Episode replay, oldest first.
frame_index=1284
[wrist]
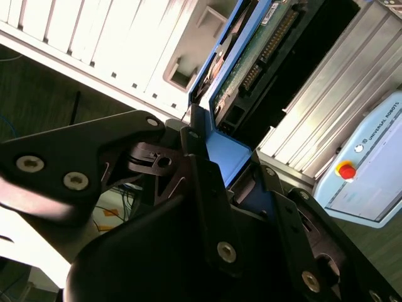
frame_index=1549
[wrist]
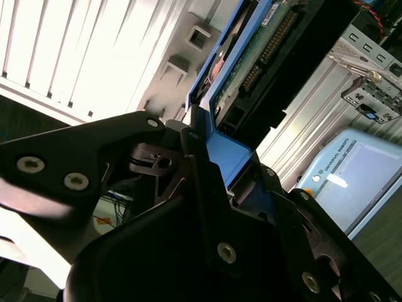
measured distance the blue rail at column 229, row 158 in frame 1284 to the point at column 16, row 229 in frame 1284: 9.7 cm
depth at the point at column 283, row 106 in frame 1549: 11.9 cm
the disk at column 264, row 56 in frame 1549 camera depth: 11.4 cm
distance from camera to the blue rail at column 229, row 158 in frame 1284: 13.5 cm
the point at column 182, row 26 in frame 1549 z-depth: 40.8 cm
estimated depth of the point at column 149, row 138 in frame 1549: 10.5 cm
